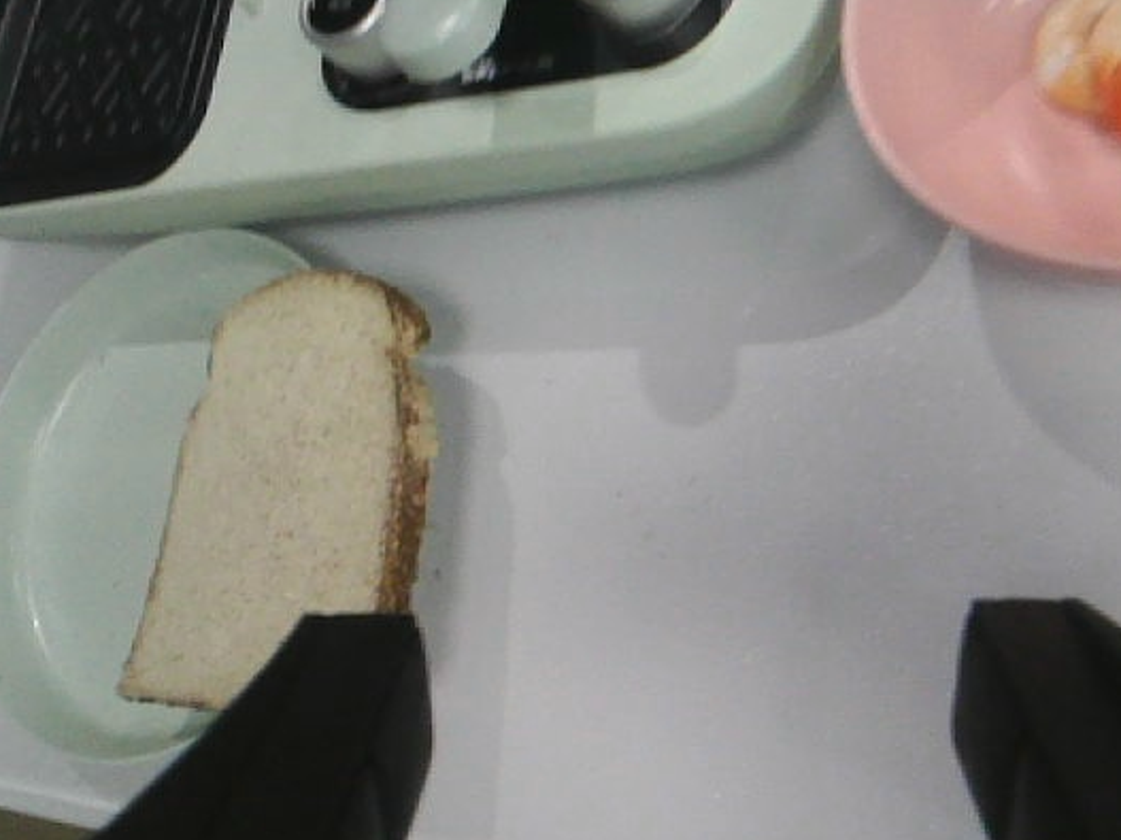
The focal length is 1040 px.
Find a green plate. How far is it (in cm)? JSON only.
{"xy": [101, 396], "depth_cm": 40.0}
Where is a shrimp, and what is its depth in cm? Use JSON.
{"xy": [1064, 66], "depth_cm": 26.4}
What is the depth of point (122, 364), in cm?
40.0
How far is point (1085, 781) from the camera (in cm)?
8.1
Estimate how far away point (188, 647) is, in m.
0.315
